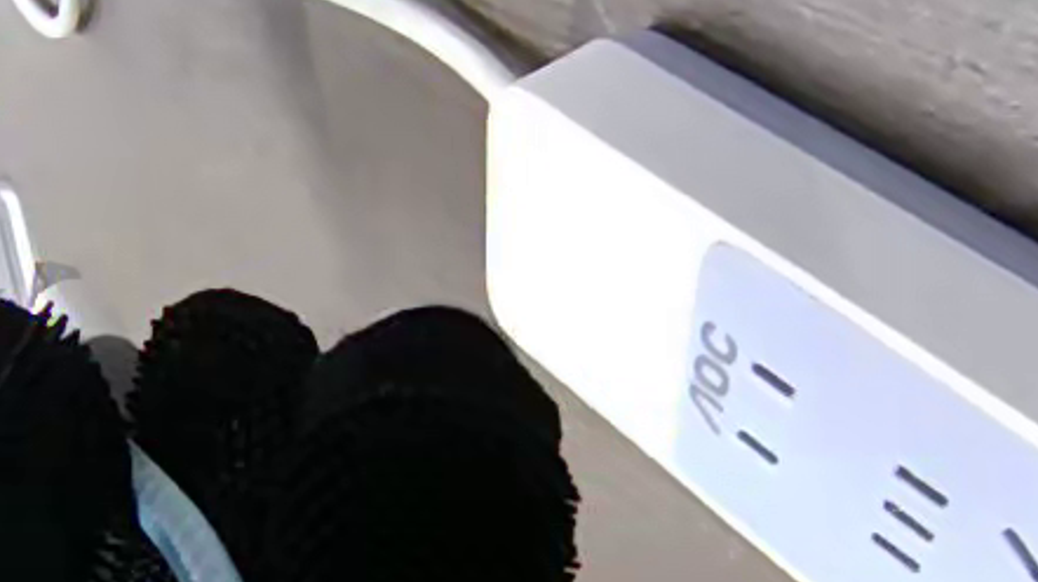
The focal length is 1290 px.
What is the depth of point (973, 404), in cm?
13.8
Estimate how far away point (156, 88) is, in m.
0.384
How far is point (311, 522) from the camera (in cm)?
9.5
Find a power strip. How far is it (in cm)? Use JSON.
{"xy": [987, 451], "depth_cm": 14.0}
